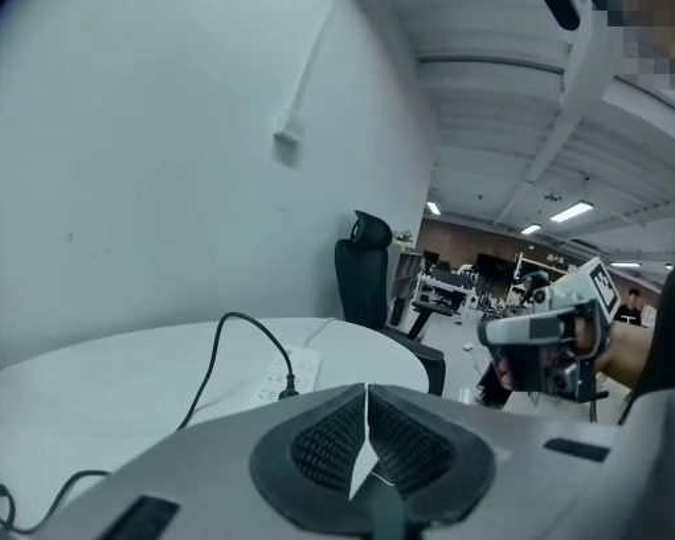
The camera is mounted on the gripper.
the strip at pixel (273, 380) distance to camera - 30.7 cm
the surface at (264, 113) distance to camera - 51.5 cm
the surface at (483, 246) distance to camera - 371.1 cm
